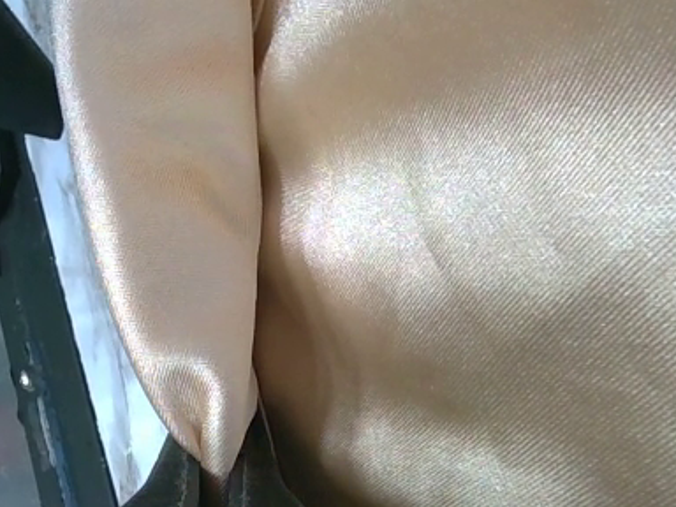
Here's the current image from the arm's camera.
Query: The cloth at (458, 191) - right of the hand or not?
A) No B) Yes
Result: B) Yes
